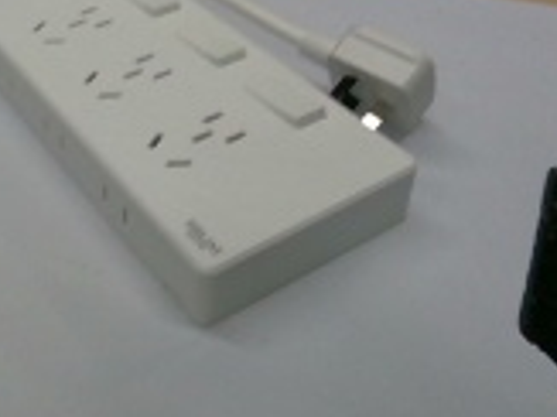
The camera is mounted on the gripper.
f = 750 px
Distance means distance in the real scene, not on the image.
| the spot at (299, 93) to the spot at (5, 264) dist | 117 millimeters |
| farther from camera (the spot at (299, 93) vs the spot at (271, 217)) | The spot at (299, 93) |
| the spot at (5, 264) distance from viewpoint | 231 millimeters |
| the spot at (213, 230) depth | 219 millimeters |
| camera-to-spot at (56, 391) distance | 202 millimeters |
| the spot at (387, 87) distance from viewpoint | 273 millimeters |
